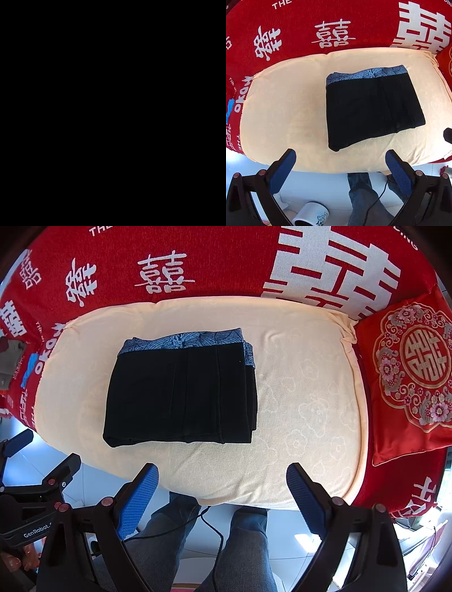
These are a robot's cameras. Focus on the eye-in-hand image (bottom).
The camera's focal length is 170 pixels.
the cream cushion at column 305, row 400 depth - 32 cm
point column 135, row 471 depth estimate - 35 cm
sensor-to-point column 188, row 388 distance - 28 cm
distance between point column 188, row 388 and the cream cushion at column 305, row 400 - 23 cm
camera depth of point column 252, row 455 - 32 cm
sensor-to-point column 342, row 393 distance - 32 cm
point column 301, row 286 depth (from camera) - 31 cm
